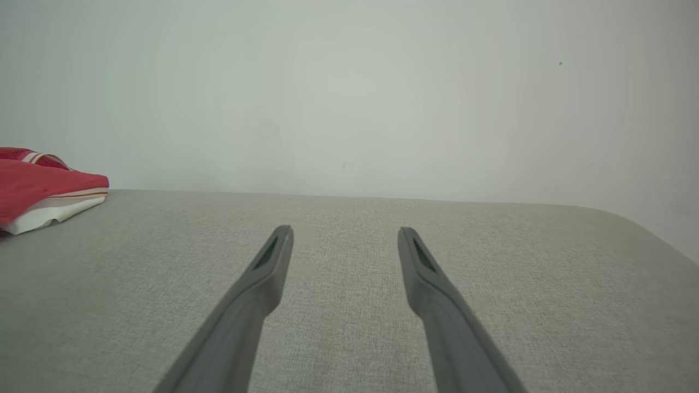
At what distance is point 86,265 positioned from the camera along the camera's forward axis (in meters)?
0.305

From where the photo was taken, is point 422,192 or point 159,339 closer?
point 159,339

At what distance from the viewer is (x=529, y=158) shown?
1.769 feet

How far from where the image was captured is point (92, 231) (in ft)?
1.253

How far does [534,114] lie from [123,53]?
33.76 inches

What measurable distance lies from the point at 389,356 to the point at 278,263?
14.1cm

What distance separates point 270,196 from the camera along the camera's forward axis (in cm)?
46.3

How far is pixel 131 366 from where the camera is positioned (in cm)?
19.3

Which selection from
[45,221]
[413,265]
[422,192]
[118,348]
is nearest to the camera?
[413,265]

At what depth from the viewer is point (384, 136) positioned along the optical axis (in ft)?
1.842

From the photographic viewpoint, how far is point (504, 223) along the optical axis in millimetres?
349

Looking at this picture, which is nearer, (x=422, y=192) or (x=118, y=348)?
(x=118, y=348)

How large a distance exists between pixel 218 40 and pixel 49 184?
385 millimetres

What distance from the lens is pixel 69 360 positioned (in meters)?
0.199

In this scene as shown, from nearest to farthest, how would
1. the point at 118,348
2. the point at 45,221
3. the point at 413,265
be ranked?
1. the point at 413,265
2. the point at 118,348
3. the point at 45,221

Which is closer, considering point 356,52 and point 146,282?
point 146,282

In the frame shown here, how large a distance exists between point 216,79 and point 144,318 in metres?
0.510

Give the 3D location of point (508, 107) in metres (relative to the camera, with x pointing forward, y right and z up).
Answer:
(0.504, 0.303, 0.209)

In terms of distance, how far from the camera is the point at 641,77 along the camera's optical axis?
44.8 centimetres

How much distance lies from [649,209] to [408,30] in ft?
2.059

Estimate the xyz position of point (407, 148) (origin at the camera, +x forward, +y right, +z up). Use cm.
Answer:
(56.6, 12.2, 14.5)

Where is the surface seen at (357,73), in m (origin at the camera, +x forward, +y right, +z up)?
(0.516, 0.016, 0.278)

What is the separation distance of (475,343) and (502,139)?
57.1 cm
